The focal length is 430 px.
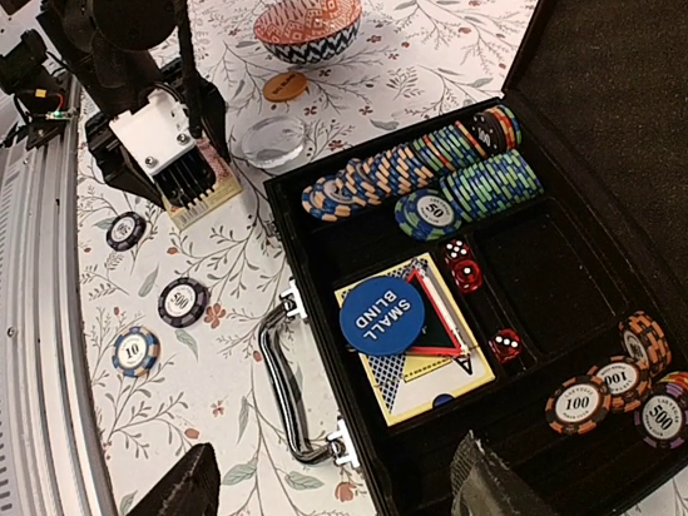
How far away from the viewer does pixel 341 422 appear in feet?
0.72

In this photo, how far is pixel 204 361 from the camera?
283mm

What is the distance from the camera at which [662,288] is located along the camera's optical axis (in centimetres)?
20.9

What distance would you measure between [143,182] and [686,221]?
0.38m

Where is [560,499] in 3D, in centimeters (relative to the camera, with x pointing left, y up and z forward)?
(-12.1, -13.4, 19.1)

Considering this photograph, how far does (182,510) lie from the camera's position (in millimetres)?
69

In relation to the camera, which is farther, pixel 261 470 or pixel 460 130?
pixel 460 130

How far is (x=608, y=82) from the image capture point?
0.23 meters

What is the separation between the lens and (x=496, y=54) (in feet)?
1.30

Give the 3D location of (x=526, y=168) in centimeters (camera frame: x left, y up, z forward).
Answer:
(-12.3, 5.9, 26.5)

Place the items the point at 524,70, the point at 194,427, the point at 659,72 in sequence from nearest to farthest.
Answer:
the point at 659,72 → the point at 194,427 → the point at 524,70

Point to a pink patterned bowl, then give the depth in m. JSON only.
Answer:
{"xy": [308, 24], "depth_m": 0.445}

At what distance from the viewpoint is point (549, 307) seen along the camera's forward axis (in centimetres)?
24.9

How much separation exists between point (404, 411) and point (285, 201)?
163mm

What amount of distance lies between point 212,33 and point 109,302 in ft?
1.35

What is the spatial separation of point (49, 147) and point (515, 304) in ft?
1.91

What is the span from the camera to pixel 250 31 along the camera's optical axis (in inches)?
19.94

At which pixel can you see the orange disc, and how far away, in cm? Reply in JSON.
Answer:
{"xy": [285, 84], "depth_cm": 42.0}

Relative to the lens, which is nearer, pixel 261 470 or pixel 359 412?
pixel 359 412
